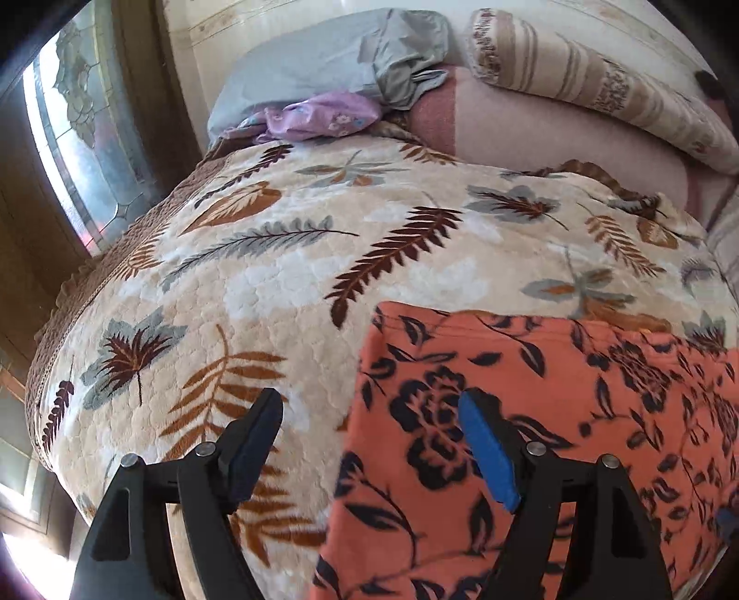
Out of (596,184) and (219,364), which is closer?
(219,364)

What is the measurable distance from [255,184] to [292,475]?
0.430m

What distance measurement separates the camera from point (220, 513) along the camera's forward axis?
48 mm

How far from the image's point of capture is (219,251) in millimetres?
308

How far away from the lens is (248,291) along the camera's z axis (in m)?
0.258

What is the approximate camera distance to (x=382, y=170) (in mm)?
417

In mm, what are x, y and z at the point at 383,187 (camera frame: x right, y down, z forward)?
(20, -179, 362)

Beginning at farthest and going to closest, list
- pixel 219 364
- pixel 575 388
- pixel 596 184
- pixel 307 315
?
1. pixel 596 184
2. pixel 307 315
3. pixel 219 364
4. pixel 575 388

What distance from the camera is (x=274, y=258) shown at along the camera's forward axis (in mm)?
288

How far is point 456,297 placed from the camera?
0.242 metres

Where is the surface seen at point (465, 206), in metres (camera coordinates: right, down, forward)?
(0.127, -0.145, 0.335)

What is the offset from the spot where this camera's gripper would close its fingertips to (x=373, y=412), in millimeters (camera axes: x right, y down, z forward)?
(3, 19, 23)

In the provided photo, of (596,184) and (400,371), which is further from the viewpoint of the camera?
(596,184)

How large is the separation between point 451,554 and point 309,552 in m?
0.080

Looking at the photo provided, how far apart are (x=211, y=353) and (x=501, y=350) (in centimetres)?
22.6

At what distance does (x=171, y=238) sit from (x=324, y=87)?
425mm

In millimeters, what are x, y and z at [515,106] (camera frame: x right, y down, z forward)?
(281, -404, 375)

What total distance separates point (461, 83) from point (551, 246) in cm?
40.0

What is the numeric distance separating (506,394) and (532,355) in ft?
0.129

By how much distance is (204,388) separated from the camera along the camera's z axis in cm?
18.8

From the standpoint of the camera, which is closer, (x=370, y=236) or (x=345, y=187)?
(x=370, y=236)

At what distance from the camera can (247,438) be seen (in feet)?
0.254

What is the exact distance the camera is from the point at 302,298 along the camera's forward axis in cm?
24.9

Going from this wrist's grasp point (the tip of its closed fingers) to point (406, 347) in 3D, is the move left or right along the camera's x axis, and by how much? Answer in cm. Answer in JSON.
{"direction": "right", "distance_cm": 2.6}

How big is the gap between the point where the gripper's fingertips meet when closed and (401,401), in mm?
36

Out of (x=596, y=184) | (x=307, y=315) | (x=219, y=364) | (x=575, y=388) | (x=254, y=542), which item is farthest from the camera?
(x=596, y=184)

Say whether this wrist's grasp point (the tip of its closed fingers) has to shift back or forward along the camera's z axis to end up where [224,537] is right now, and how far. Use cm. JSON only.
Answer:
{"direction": "back", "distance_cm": 9.0}
